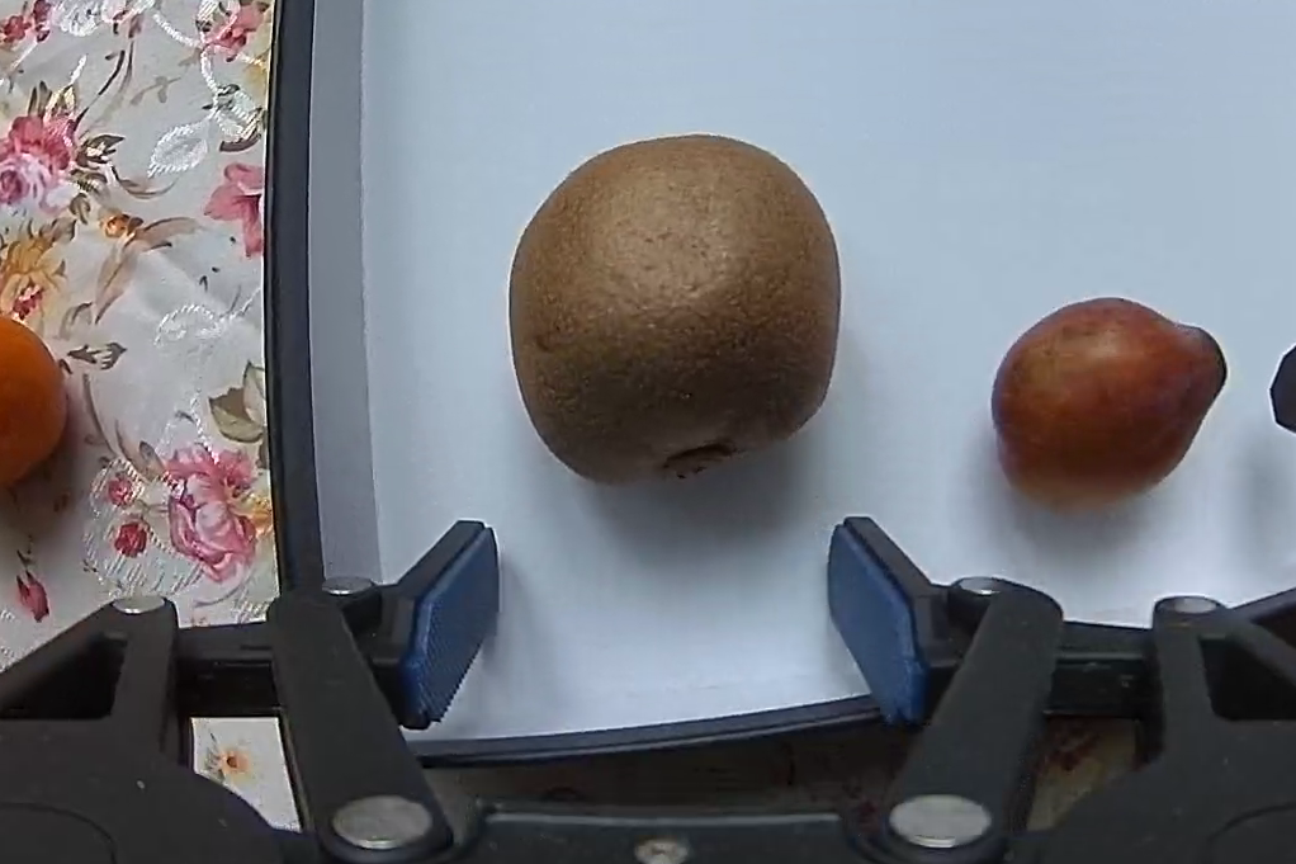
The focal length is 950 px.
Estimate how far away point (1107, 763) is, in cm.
14.6
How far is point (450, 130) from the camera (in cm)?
17.8
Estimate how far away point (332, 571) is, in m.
0.140
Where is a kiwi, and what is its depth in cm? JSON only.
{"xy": [673, 282], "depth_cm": 12.3}
